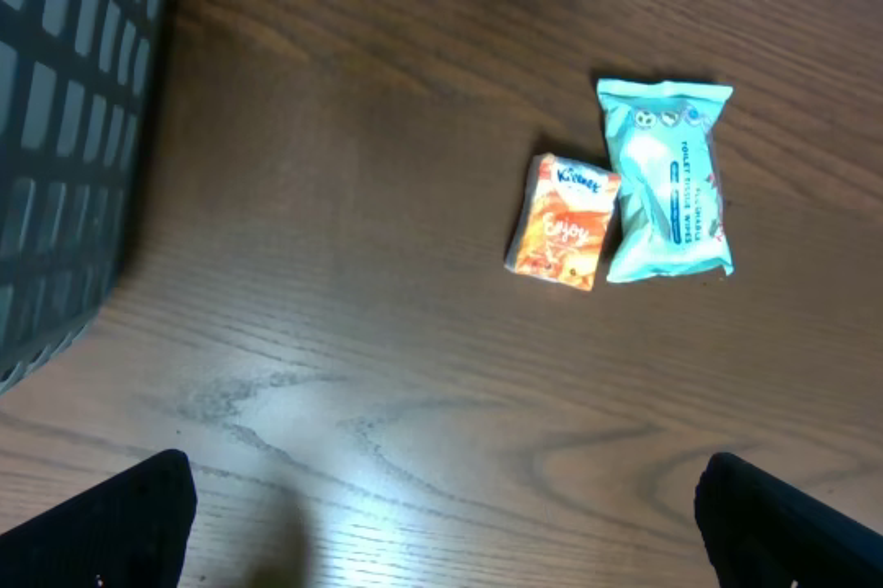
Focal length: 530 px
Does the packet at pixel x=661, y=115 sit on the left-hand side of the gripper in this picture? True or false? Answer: false
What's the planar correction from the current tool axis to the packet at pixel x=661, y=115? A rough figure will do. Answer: 13 cm right, 3 cm up
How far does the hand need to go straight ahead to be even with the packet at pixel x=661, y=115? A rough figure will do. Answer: 26 cm
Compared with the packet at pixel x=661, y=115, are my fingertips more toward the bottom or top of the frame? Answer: bottom
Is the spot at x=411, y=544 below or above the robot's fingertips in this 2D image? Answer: below
